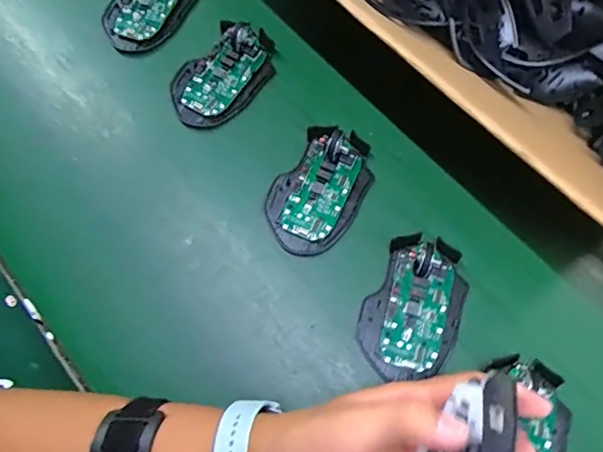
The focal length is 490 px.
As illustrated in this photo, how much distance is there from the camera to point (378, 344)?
0.373 metres

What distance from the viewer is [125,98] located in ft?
1.539

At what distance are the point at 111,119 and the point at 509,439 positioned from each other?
41.0cm

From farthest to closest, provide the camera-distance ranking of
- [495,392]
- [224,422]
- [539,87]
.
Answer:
[539,87] > [224,422] > [495,392]

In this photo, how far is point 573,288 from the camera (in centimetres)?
40.4

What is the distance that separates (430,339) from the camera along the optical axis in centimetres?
36.9

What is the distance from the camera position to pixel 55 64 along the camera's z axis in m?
0.503

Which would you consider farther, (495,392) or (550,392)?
(550,392)

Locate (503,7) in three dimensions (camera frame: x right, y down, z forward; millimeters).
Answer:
(156, -168, 370)

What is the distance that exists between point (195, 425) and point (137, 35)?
0.367 meters

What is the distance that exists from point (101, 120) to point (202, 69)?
0.103 metres

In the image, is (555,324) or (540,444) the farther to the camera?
(555,324)

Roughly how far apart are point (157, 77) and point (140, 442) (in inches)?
12.78

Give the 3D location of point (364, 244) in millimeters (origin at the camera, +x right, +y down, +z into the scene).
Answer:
(53, 15, 406)

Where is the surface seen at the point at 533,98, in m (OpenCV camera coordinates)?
(0.183, -0.101, 0.377)

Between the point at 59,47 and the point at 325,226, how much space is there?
326 mm

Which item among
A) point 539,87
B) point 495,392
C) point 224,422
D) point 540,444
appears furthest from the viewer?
point 539,87

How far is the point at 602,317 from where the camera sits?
396 mm

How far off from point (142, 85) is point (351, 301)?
28.0 cm

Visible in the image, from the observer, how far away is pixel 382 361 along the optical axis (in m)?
0.366

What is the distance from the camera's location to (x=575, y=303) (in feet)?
1.324

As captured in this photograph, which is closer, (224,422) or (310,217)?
(224,422)

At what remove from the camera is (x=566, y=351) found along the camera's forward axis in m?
0.403
